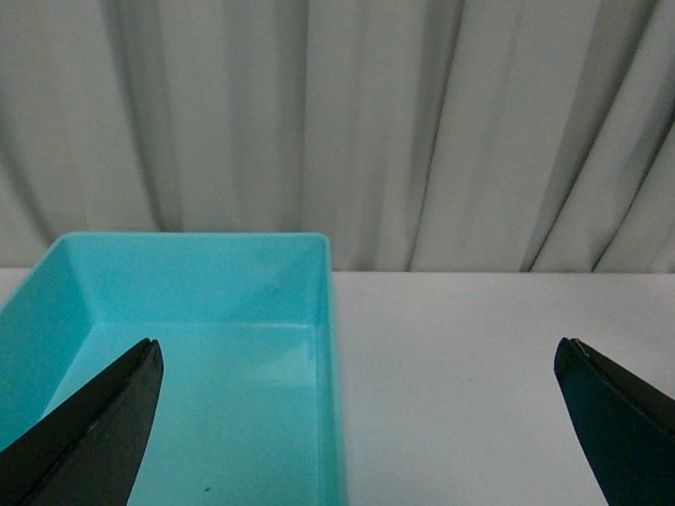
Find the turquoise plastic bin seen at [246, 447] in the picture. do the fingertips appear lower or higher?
higher
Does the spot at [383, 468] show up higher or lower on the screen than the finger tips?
lower
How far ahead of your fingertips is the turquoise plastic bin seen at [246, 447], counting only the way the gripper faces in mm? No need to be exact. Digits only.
167
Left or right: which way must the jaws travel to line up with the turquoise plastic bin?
left
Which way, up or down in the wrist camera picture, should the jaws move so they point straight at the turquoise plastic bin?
down
